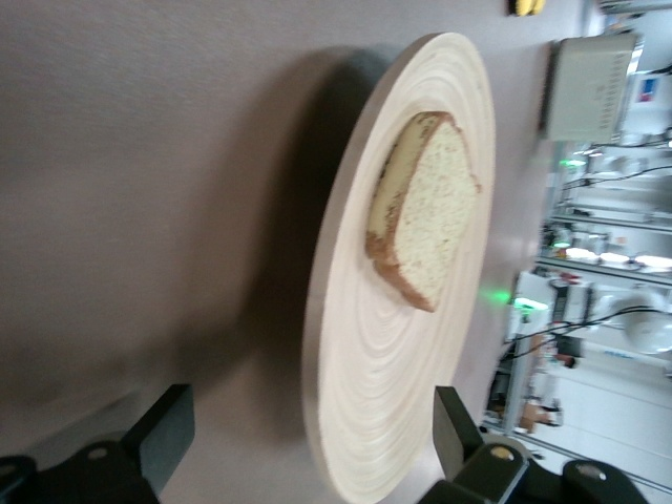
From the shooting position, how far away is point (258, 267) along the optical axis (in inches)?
7.51

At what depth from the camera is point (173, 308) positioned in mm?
152

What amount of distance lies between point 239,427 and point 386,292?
136 millimetres

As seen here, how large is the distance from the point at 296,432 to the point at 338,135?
0.178 m

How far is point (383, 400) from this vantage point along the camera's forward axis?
296mm

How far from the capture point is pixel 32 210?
0.346 feet

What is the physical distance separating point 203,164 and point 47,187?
0.177ft

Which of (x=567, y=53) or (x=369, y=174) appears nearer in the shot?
(x=369, y=174)

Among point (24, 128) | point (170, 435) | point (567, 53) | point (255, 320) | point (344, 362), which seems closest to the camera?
point (24, 128)

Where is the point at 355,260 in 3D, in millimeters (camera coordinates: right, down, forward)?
(9, 2, 230)

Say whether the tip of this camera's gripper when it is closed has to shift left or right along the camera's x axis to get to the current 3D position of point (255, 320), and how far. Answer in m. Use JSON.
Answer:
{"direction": "left", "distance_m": 0.030}

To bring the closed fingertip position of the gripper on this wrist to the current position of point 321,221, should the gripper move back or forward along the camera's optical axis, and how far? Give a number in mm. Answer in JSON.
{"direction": "forward", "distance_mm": 68}

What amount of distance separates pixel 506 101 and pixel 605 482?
2.109ft

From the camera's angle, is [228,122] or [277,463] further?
[277,463]

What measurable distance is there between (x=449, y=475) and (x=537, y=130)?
1127 millimetres

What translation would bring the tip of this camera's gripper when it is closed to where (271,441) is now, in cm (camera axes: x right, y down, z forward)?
(-2.7, 4.0, 6.1)

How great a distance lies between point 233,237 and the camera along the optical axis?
173mm

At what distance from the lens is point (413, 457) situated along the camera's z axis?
323 mm

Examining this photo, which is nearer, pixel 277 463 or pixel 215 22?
pixel 215 22

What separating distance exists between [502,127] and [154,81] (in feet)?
2.033

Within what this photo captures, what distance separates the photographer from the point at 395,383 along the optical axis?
12.42 inches

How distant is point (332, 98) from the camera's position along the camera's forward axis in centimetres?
21.9

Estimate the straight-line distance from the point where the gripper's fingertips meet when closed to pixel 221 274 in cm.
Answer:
6.8

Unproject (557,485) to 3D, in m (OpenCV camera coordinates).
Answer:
(0.053, 0.056, 0.099)

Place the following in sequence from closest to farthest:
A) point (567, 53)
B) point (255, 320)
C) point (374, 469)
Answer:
point (255, 320)
point (374, 469)
point (567, 53)

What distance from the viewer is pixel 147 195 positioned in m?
0.134

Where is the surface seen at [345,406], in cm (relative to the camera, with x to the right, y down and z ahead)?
(0.4, 8.6, 23.3)
